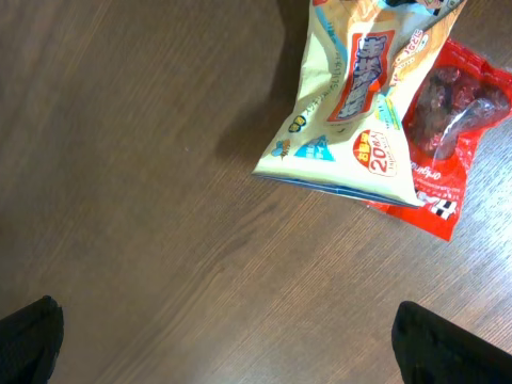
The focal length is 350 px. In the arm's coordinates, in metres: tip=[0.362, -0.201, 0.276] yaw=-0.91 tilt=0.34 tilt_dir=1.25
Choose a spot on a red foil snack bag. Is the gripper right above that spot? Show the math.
Red foil snack bag: at (472, 94)
Where the gripper would land: (279, 185)
Error right in the picture ≈ 0.157 m
Error up in the picture ≈ 0.087 m
Picture right, in the arm's axes = (cos(yaw), sin(yaw)) = (cos(-0.91), sin(-0.91)) = (0.614, -0.790)
Picture up, in the arm's axes = (-sin(yaw), cos(yaw)) = (0.790, 0.614)
Move = error right × picture right + error up × picture up = 0.157 × (0.614, -0.790) + 0.087 × (0.790, 0.614) = (0.165, -0.071) m
Target = tip + move = (0.362, -0.201) + (0.165, -0.071) = (0.527, -0.272) m
Length of the move = √(0.165² + (-0.071)²) = 0.180 m
Lined up (within 0.02 m)? 0.180 ≥ 0.02, so no
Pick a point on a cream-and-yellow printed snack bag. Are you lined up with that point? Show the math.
Cream-and-yellow printed snack bag: at (337, 153)
Where the gripper would land: (279, 185)
Error right in the picture ≈ 0.049 m
Error up in the picture ≈ 0.038 m
Picture right, in the arm's axes = (cos(yaw), sin(yaw)) = (cos(-0.91), sin(-0.91)) = (0.614, -0.790)
Picture up, in the arm's axes = (-sin(yaw), cos(yaw)) = (0.790, 0.614)
Move = error right × picture right + error up × picture up = 0.049 × (0.614, -0.790) + 0.038 × (0.790, 0.614) = (0.060, -0.015) m
Target = tip + move = (0.362, -0.201) + (0.060, -0.015) = (0.422, -0.216) m
Length of the move = √(0.060² + (-0.015)²) = 0.062 m
Lined up (within 0.02 m)? 0.062 ≥ 0.02, so no
